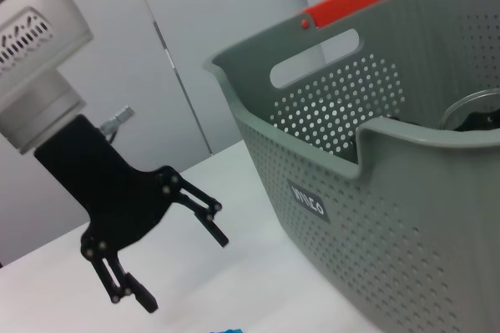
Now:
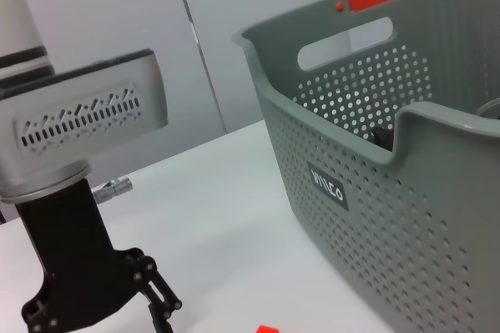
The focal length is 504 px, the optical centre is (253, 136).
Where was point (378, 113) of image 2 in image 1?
[355, 121]
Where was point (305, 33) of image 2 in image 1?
[275, 53]
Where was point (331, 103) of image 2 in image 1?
[308, 116]
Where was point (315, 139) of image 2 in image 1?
[291, 158]
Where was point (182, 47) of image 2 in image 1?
[159, 74]
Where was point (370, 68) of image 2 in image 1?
[341, 79]
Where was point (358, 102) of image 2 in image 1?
[334, 113]
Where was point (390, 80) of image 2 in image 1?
[362, 88]
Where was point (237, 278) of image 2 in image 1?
[233, 299]
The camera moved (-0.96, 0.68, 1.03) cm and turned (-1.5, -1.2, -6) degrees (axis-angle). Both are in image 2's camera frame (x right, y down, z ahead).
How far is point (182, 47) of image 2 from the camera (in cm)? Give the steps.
In image 1: (159, 74)
Lens distortion: small
With the camera's turn undone = (159, 74) rotated by (1.5, 1.2, 6) degrees = (177, 52)
Parallax in x = 177 - 182 = -5 px, too small to triangulate
Depth by eye ≈ 78.7 cm
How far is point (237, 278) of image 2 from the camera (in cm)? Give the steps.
In image 1: (233, 299)
Lens distortion: small
With the camera's turn undone = (233, 299) rotated by (1.5, 1.2, 6) degrees = (228, 282)
Parallax in x = 228 - 237 = -9 px, too small to triangulate
Depth by eye ≈ 45.6 cm
